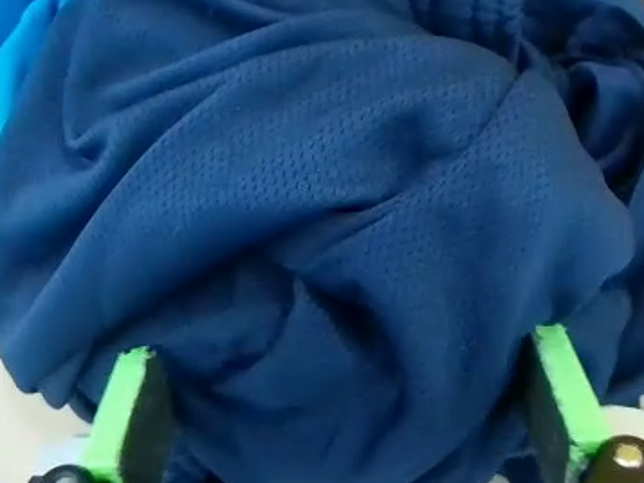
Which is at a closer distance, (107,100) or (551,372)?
(551,372)

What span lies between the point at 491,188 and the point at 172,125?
0.063 metres

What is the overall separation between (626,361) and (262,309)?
126mm

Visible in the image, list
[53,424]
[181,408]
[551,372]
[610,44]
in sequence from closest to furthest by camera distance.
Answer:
1. [551,372]
2. [181,408]
3. [610,44]
4. [53,424]

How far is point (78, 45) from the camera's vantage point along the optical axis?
0.137m

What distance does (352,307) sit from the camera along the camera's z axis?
0.122 metres

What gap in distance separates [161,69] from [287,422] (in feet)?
0.251

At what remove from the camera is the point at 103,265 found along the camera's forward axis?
122 millimetres

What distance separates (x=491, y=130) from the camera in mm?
115

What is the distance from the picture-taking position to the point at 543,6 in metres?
0.177

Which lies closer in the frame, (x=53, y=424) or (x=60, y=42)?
(x=60, y=42)

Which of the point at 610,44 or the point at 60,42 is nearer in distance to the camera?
the point at 60,42

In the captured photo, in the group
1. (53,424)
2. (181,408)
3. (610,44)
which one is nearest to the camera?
(181,408)

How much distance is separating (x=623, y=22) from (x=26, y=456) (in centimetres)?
32.2

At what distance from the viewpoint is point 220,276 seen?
0.126m

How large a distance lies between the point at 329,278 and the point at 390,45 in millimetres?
45

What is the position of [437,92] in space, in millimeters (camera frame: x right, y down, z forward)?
(21, -27, 115)

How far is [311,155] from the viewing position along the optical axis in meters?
0.114

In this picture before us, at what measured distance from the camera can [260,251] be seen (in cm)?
12.3

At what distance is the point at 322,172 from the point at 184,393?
0.183 feet

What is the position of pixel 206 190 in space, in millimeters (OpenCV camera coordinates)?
(-20, -9, 115)

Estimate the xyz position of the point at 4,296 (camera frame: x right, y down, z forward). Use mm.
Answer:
(-73, 14, 140)

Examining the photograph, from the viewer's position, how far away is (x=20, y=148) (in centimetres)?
14.7
